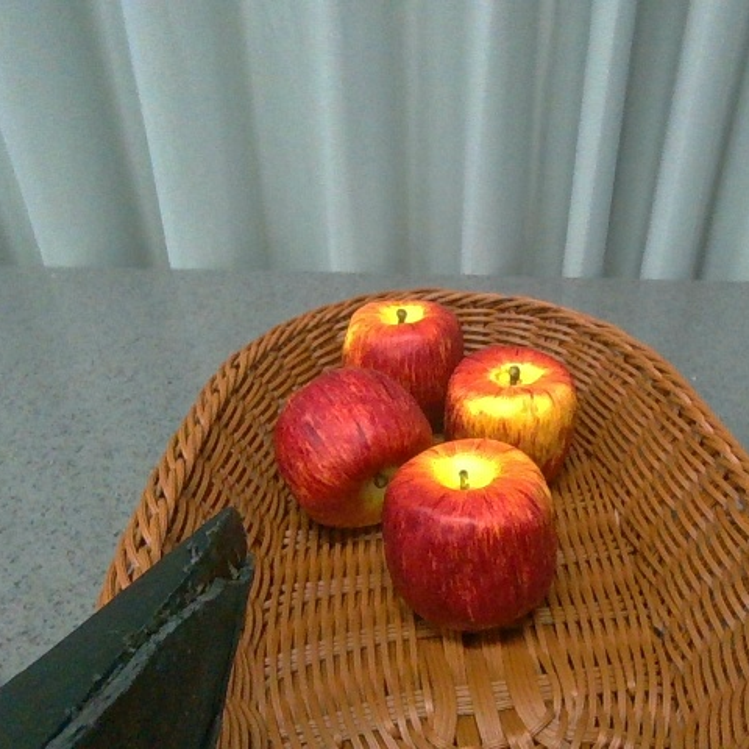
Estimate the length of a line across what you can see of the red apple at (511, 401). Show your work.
Actual size ≈ 6.3 cm
Edges: (451, 376), (573, 427)
Size in pixels = sqrt((573 - 451)^2 + (427 - 376)^2) = 132 px
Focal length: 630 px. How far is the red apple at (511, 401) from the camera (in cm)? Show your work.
Depth = focal length * actual size / size in pixels = 630 * 6.3 / 132 = 30.1 cm
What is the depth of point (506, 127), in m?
0.577
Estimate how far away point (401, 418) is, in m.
0.275
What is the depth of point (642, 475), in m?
0.301
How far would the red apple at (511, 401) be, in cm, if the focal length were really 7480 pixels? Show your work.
Depth = focal length * actual size / size in pixels = 7480 * 6.3 / 132 = 357.0 cm
